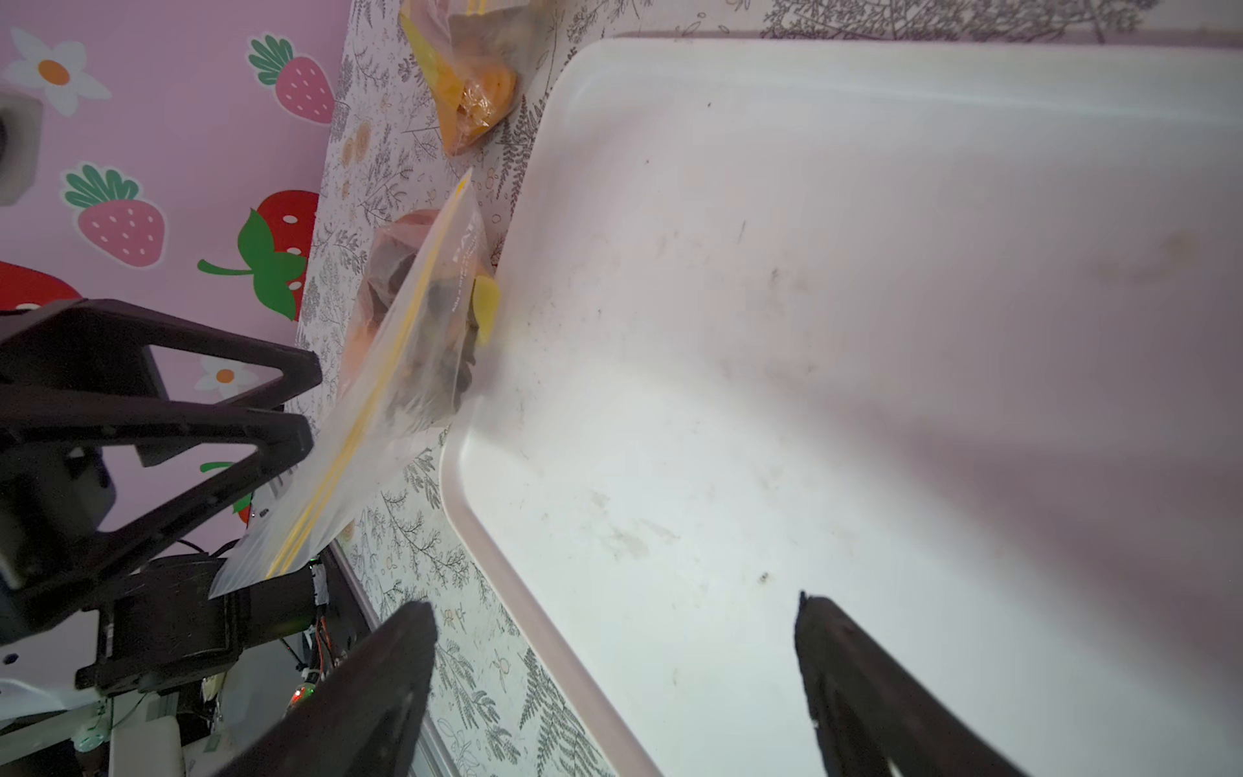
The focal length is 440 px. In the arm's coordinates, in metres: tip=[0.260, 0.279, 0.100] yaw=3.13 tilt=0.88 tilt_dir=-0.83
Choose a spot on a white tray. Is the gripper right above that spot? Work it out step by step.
White tray: pixel (861, 365)
Going straight down, the gripper lands at: (763, 554)
Error right in the image: about 0.036 m
Error up in the image: about 0.061 m
Image right, in the arm's axes = (cos(yaw), sin(yaw)) = (cos(3.13), sin(3.13)) = (-1.000, 0.012)
Image up, in the arm's axes = (-sin(yaw), cos(yaw)) = (-0.012, -1.000)
Move = error right * image right + error up * image up = 0.036 * (-1.000, 0.012) + 0.061 * (-0.012, -1.000) = (-0.037, -0.061) m
Target = tip + move = (0.260, 0.279) + (-0.037, -0.061) = (0.223, 0.218) m
Length of the move = sqrt((-0.037)^2 + (-0.061)^2) = 0.071 m
Lined up (within 0.02 m)? 0.071 >= 0.02, so no
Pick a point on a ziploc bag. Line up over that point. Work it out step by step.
Ziploc bag: pixel (472, 39)
Going straight down, the gripper lands at: (763, 554)
Error right in the image: about -0.138 m
Error up in the image: about 0.247 m
Image right, in the arm's axes = (cos(yaw), sin(yaw)) = (cos(3.13), sin(3.13)) = (-1.000, 0.012)
Image up, in the arm's axes = (-sin(yaw), cos(yaw)) = (-0.012, -1.000)
Move = error right * image right + error up * image up = -0.138 * (-1.000, 0.012) + 0.247 * (-0.012, -1.000) = (0.135, -0.249) m
Target = tip + move = (0.260, 0.279) + (0.135, -0.249) = (0.395, 0.030) m
Length of the move = sqrt(0.135^2 + (-0.249)^2) = 0.283 m
Lined up to begin with (within 0.02 m)? 0.283 >= 0.02, so no
